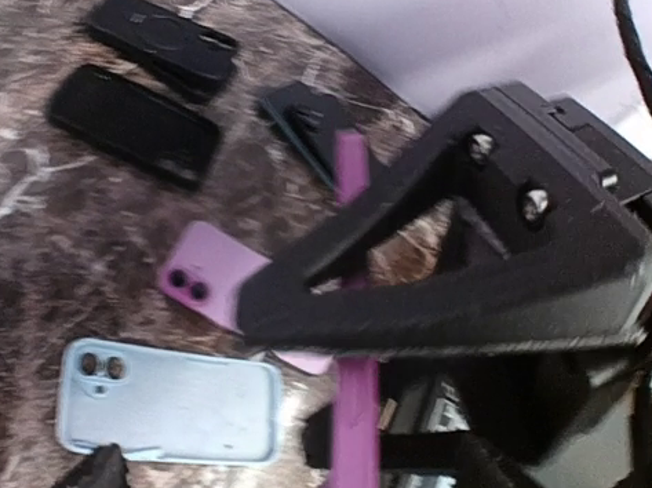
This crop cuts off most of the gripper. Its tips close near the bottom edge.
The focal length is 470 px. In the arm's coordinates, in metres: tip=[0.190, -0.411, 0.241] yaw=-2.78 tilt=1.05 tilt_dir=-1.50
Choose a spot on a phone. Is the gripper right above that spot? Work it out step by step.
Phone: pixel (348, 440)
Spot straight below the gripper: (130, 475)
Error right in the image ≈ 0.010 m
Error up in the image ≈ 0.007 m
Image right, in the arm's axes = (cos(yaw), sin(yaw)) = (cos(-2.78), sin(-2.78)) = (-0.935, -0.354)
Image up, in the arm's axes = (-sin(yaw), cos(yaw)) = (0.354, -0.935)
Move = error right × image right + error up × image up = 0.010 × (-0.935, -0.354) + 0.007 × (0.354, -0.935) = (-0.007, -0.010) m
New position = tip + move = (0.190, -0.411) + (-0.007, -0.010) = (0.183, -0.421) m
Distance to move = √((-0.007)² + (-0.010)²) = 0.012 m
Lined up (within 0.02 m)? 0.012 < 0.02, so yes
